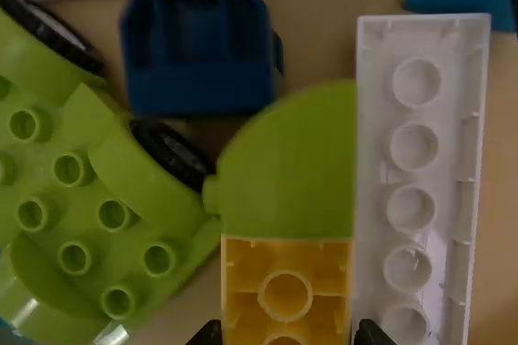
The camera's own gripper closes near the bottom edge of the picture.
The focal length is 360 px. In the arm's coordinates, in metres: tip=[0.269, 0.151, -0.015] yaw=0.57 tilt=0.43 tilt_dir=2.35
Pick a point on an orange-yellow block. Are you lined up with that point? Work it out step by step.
Orange-yellow block: pixel (287, 330)
Going straight down, the gripper lands at: (288, 340)
Gap right in the image ≈ 0.002 m
Gap up in the image ≈ 0.009 m
Image right, in the arm's axes = (cos(yaw), sin(yaw)) = (cos(0.57), sin(0.57)) = (0.842, 0.540)
Image up, in the arm's axes = (-sin(yaw), cos(yaw)) = (-0.540, 0.842)
Move = gap right × image right + gap up × image up = 0.002 × (0.842, 0.540) + 0.009 × (-0.540, 0.842) = (-0.003, 0.009) m
New position = tip + move = (0.269, 0.151) + (-0.003, 0.009) = (0.266, 0.160) m
Distance to move = √((-0.003)² + 0.009²) = 0.009 m
Lined up (within 0.02 m)? 0.009 < 0.02, so yes
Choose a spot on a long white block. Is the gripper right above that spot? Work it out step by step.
Long white block: pixel (411, 199)
Going straight down, the gripper lands at: (288, 340)
Gap right in the image ≈ 0.033 m
Gap up in the image ≈ 0.037 m
Image right, in the arm's axes = (cos(yaw), sin(yaw)) = (cos(0.57), sin(0.57)) = (0.842, 0.540)
Image up, in the arm's axes = (-sin(yaw), cos(yaw)) = (-0.540, 0.842)
Move = gap right × image right + gap up × image up = 0.033 × (0.842, 0.540) + 0.037 × (-0.540, 0.842) = (0.008, 0.049) m
New position = tip + move = (0.269, 0.151) + (0.008, 0.049) = (0.277, 0.200) m
Distance to move = √(0.008² + 0.049²) = 0.050 m
Lined up (within 0.02 m)? 0.050 ≥ 0.02, so no
